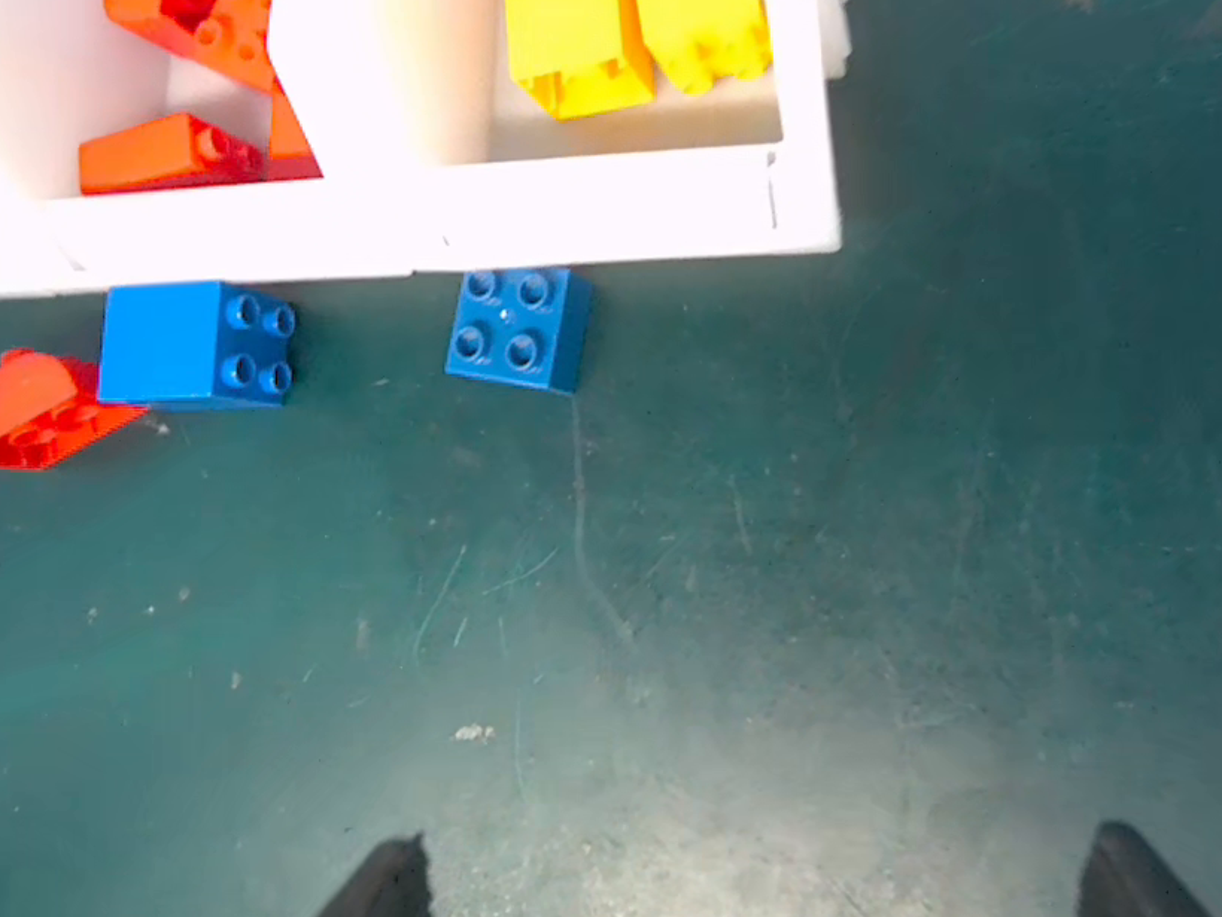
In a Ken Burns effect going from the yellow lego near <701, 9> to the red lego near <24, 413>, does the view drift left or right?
left
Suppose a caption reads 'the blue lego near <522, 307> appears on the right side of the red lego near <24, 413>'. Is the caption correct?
yes
